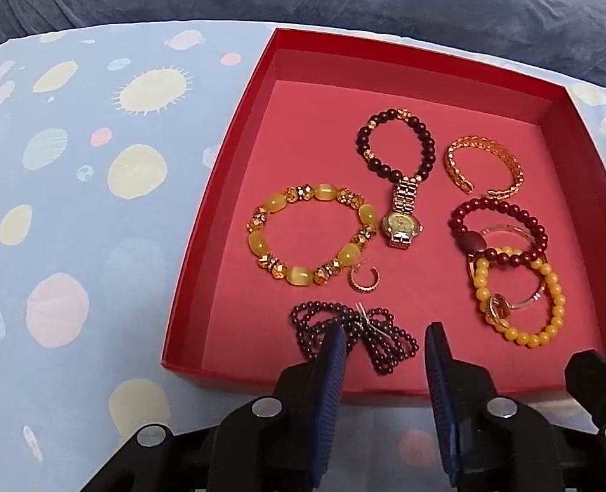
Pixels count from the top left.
[request] i need the depth for pixel (103, 339)
Measure in centimetres.
[reply] That's 19.0 cm.
[request] How far is pixel (103, 339) away from pixel (351, 345) (centimetres)?
[reply] approx 13.4 cm
[request] Range to pixel (417, 375) (centimetres)?
[reply] That's 18.4 cm.
[request] Depth to pixel (126, 281), please. Measure in centimetres.
[reply] Roughly 20.8 cm.
[request] So how far is pixel (401, 374) from pixel (417, 375) (centimetres)?
[reply] About 0.9 cm.
